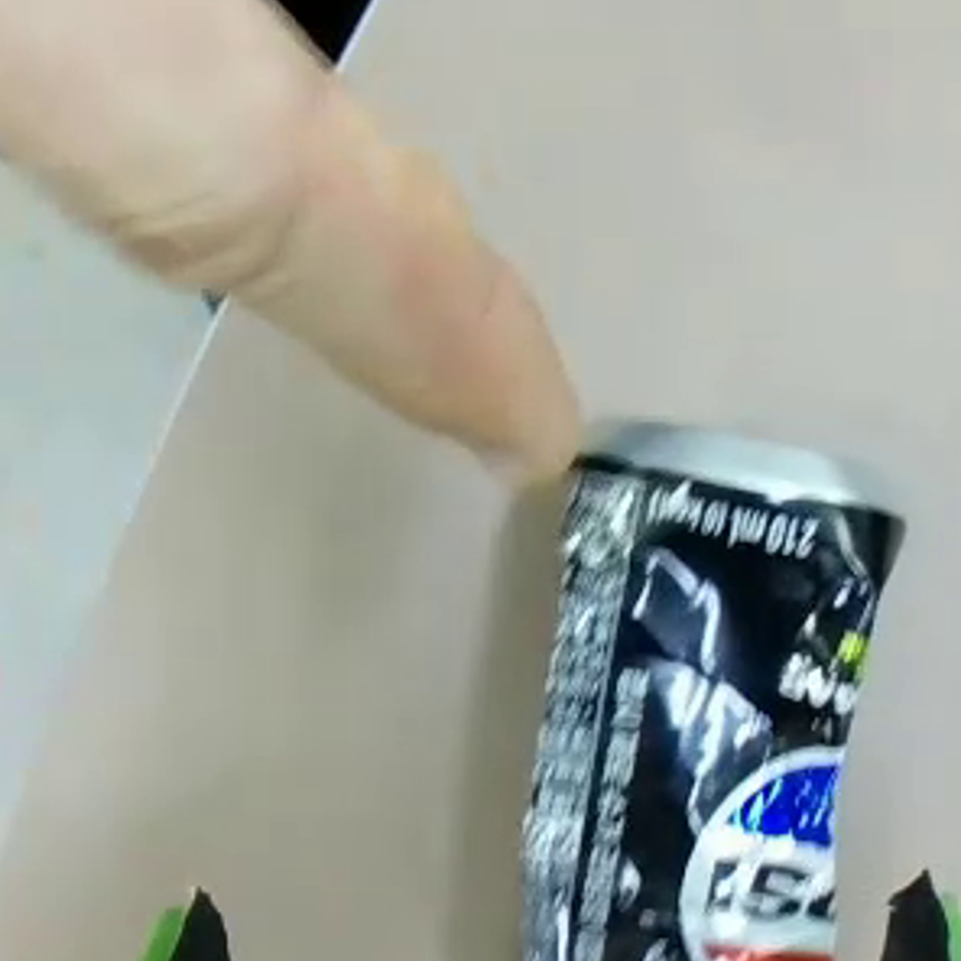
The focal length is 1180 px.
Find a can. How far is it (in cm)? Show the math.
Position in the image: (706, 832)
Opposite edges: (527, 804), (839, 847)
Apparent size = √((839 - 527)² + (847 - 804)²) = 315 px
Real size ≈ 4.4 cm
Distance from the camera = focal length · real size / apparent size = 1180 · 4.4 / 315 = 16.5 cm
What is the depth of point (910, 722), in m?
0.20
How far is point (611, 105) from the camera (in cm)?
18.8
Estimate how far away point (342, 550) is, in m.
0.20
